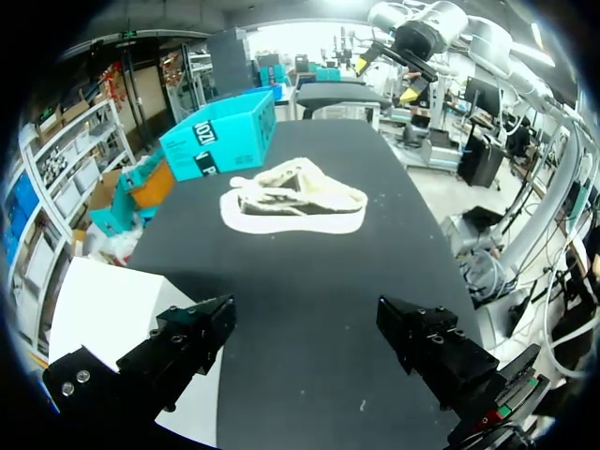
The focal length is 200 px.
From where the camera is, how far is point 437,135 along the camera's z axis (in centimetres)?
151.3

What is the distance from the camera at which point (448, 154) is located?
156.6 centimetres

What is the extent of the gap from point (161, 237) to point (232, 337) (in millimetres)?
294

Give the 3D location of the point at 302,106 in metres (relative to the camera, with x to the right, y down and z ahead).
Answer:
(-0.025, -0.982, 1.350)

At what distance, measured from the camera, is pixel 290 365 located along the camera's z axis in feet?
0.670

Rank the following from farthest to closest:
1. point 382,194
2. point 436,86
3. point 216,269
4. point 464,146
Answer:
point 464,146 > point 436,86 > point 382,194 > point 216,269

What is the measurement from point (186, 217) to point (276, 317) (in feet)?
1.047

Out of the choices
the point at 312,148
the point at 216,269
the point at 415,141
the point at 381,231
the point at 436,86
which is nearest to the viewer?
the point at 216,269

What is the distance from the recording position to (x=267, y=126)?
1.858ft

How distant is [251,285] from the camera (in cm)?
28.3

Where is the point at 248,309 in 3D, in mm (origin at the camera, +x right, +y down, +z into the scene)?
(-80, 112, 257)

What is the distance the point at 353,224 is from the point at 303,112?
1366 millimetres

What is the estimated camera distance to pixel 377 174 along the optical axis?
1.491 feet

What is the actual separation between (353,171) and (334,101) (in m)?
1.034

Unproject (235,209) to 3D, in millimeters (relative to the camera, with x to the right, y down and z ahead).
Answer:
(-122, -37, 331)

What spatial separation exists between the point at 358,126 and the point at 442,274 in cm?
66.0

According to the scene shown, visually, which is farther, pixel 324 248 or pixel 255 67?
pixel 255 67

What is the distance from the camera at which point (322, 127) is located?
69.8 cm

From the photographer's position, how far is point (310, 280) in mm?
284

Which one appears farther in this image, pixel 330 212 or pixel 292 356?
pixel 330 212

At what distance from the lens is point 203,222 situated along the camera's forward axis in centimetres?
38.3

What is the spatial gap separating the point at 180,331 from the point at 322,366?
20.5cm

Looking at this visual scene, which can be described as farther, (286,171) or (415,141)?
(415,141)
